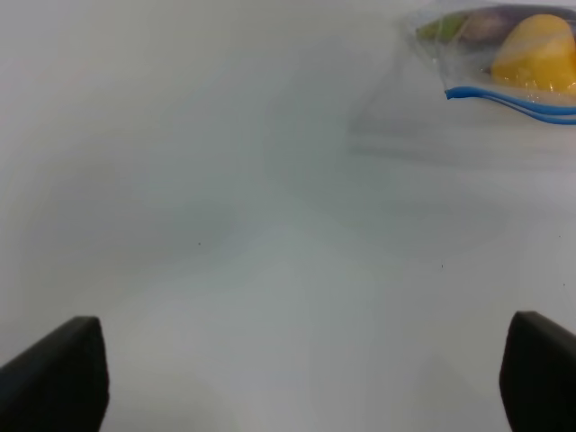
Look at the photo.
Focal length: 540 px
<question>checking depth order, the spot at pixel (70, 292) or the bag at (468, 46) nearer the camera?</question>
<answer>the spot at pixel (70, 292)</answer>
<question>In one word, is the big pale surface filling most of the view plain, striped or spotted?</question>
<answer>Plain</answer>
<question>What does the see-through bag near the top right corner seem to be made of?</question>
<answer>Clear plastic</answer>
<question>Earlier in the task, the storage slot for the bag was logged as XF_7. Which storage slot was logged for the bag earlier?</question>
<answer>The storage slot logged for the bag was XF_7.</answer>
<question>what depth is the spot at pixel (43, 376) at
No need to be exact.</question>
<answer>roughly 10 cm</answer>
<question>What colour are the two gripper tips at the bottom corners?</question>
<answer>Black</answer>
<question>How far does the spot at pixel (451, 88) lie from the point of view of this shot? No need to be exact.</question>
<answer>roughly 54 cm</answer>
